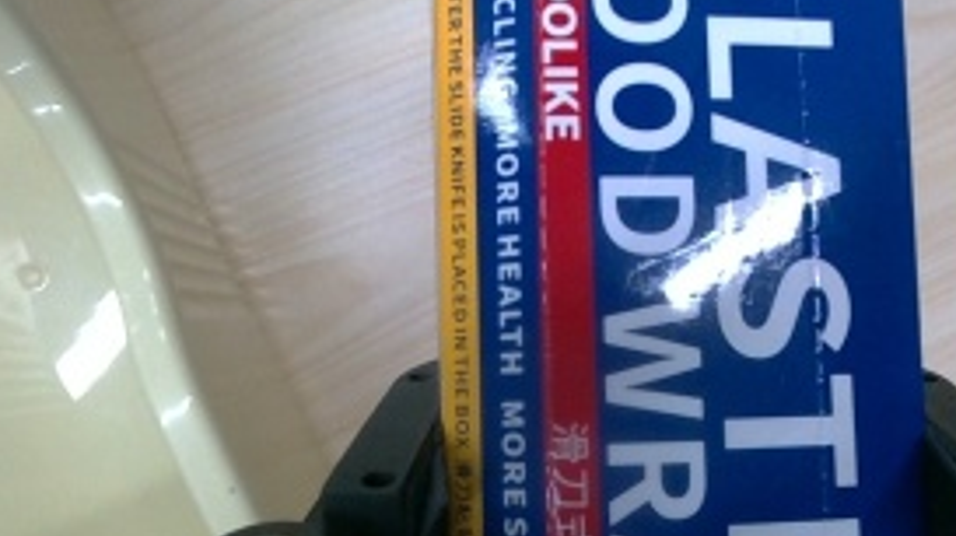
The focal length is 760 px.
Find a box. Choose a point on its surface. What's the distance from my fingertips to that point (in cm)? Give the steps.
Where the fingertips would meet: at (657, 408), depth: about 11.2 cm
Box: at (677, 278), depth: about 8.3 cm
Ahead = object depth - fingertip depth = 8.3 - 11.2 = -2.9 cm
Right of the fingertips: about -0.1 cm
Down from the fingertips: about -1.6 cm
Straight-line distance = sqrt(ahead^2 + right^2 + down^2) = sqrt((-2.9)^2 + (-0.1)^2 + (-1.6)^2) = 3.3 cm
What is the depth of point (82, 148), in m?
0.163
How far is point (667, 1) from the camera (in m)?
0.084
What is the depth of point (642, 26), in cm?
8.4
